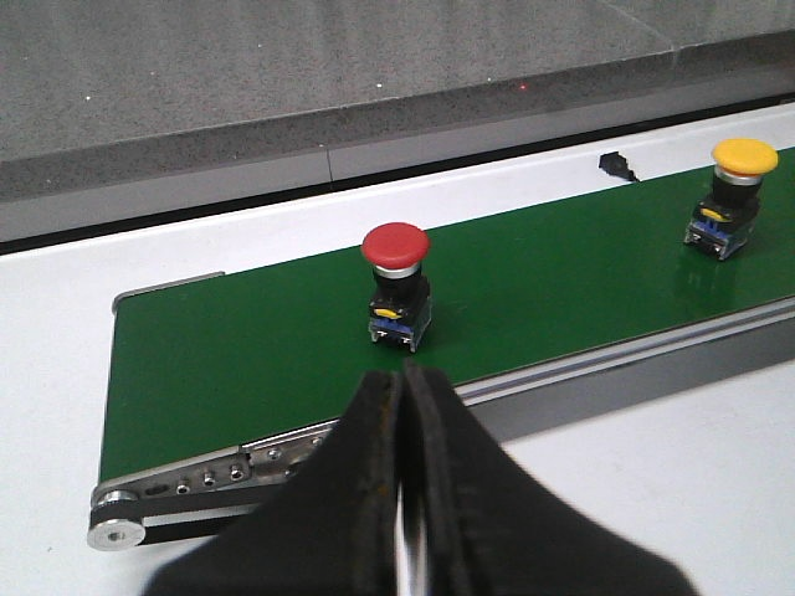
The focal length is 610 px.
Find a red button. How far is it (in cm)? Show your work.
Position in the image: (393, 245)
Opposite edges: (362, 245), (429, 245)
Span in the image = 429 - 362 = 67 px
True span ≈ 3.7 cm
Depth = focal length × true span / span in the image = 610 × 3.7 / 67 = 33.7 cm
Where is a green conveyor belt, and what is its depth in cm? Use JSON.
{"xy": [236, 359], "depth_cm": 38.5}
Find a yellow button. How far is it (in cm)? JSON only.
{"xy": [740, 155], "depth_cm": 38.4}
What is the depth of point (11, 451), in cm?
42.4
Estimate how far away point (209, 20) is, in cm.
77.7
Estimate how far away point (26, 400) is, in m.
0.457
